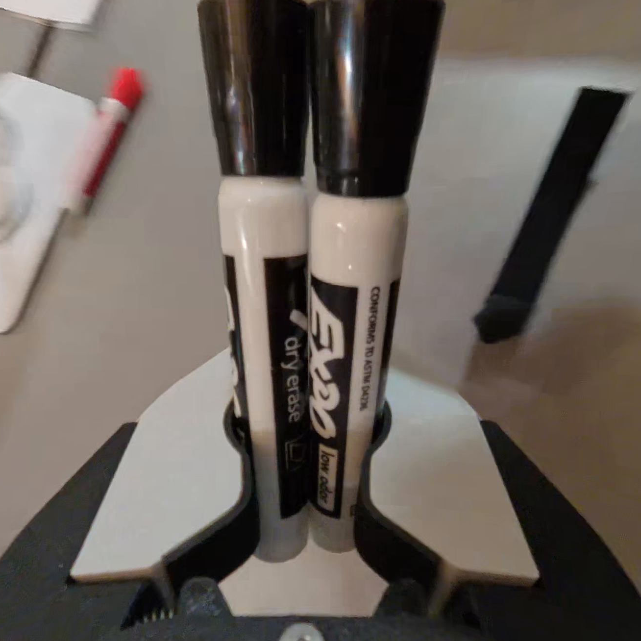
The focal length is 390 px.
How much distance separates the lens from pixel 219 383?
0.344ft

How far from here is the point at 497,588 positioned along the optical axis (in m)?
0.056

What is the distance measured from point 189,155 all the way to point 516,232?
236 mm

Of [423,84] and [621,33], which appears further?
[621,33]

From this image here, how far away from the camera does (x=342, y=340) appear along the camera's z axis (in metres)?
0.075

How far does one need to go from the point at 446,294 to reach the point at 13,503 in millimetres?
383

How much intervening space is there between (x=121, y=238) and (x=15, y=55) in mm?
263

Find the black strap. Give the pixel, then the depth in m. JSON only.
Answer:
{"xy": [551, 215], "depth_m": 0.212}

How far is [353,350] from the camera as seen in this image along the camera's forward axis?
0.250 ft

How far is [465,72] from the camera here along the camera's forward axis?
252mm

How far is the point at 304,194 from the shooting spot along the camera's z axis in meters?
0.074

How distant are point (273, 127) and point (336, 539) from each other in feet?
0.307

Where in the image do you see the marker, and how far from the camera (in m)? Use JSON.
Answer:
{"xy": [110, 134], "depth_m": 0.338}

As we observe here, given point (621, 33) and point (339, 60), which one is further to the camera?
point (621, 33)

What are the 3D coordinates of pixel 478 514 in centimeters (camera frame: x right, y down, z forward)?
(2.9, 3.6, 6.8)

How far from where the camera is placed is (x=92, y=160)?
1.093ft

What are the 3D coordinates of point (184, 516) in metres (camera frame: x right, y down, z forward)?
(-0.025, 0.036, 0.066)

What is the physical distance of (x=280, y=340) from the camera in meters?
0.079
